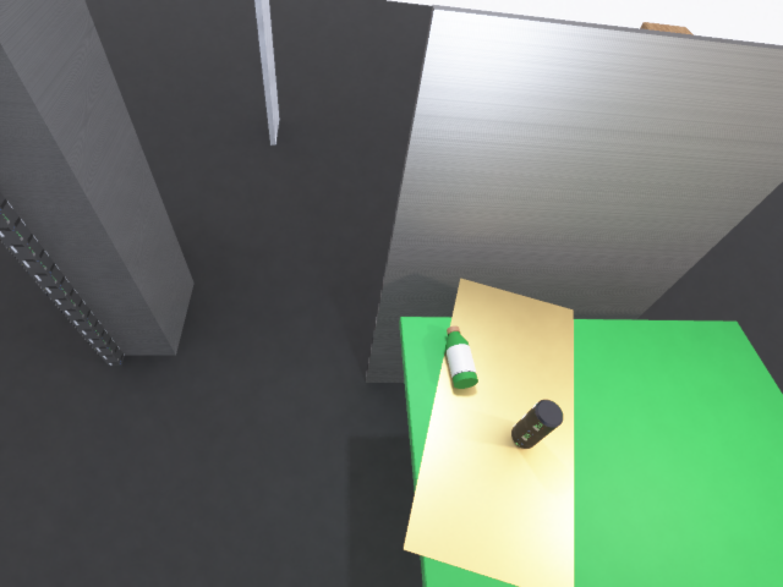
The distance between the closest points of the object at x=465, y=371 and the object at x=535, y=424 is 11.0 cm.
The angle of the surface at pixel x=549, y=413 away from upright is 90°.
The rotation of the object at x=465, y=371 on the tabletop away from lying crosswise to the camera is 83°.
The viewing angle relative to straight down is 37°.
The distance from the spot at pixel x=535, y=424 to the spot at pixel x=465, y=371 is 17.5 cm.
